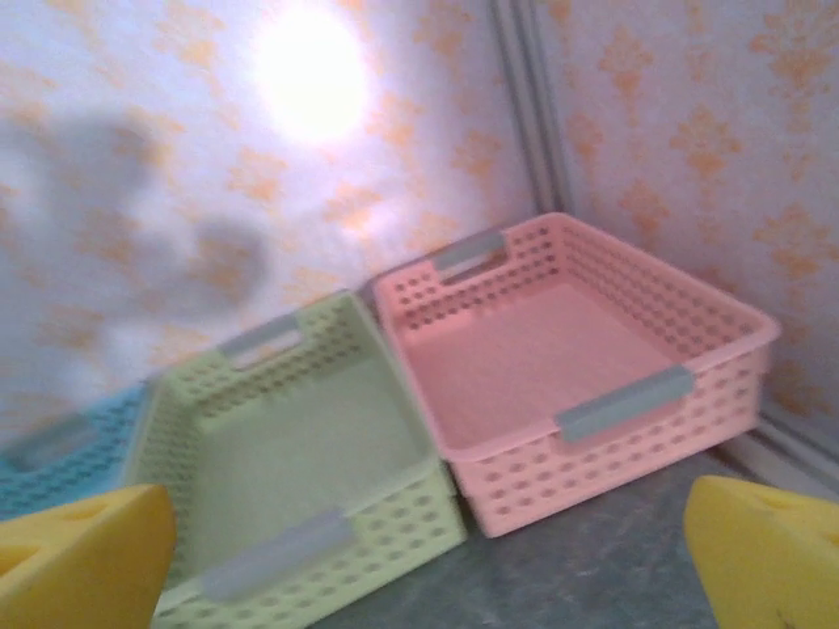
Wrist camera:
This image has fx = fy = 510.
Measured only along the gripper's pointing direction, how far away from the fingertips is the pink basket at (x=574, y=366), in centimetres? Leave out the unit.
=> 30.7
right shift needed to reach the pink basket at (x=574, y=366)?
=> Yes.
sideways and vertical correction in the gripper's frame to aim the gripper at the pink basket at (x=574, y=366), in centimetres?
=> 12.9 right and 16.4 down
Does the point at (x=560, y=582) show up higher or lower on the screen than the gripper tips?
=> Lower.
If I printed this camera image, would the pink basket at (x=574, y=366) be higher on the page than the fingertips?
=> Yes.
